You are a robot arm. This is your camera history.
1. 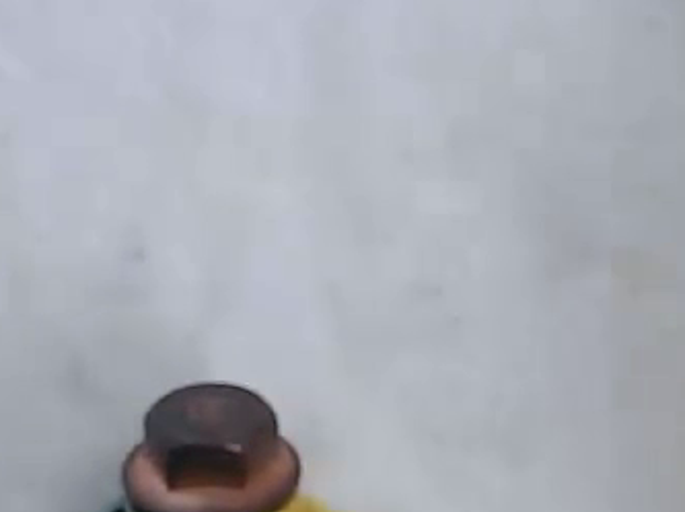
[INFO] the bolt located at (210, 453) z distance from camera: 0.108 meters.
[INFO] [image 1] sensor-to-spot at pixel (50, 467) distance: 0.134 meters.
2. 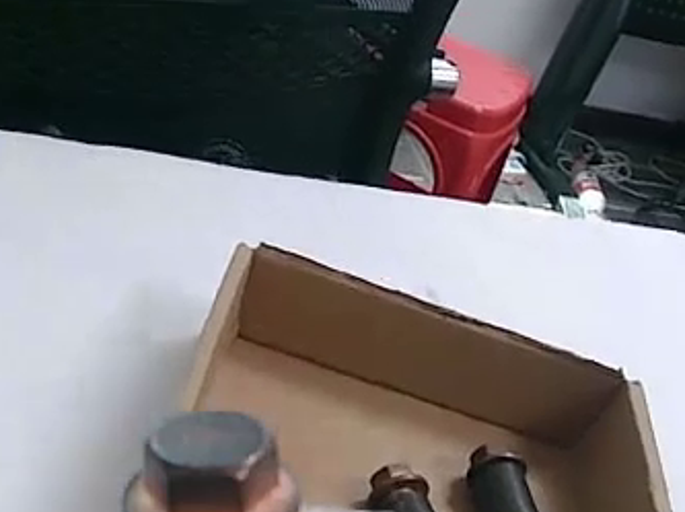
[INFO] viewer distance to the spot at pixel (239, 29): 0.761 meters.
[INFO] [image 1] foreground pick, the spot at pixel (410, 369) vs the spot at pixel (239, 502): The spot at pixel (239, 502).
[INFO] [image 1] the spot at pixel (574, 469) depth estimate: 0.135 meters.
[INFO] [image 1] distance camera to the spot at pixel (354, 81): 0.135 meters.
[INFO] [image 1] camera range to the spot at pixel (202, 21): 0.135 meters.
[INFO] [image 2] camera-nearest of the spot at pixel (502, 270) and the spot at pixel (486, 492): The spot at pixel (486, 492).
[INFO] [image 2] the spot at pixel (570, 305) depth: 0.441 meters.
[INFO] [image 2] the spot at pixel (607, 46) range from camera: 1.941 meters.
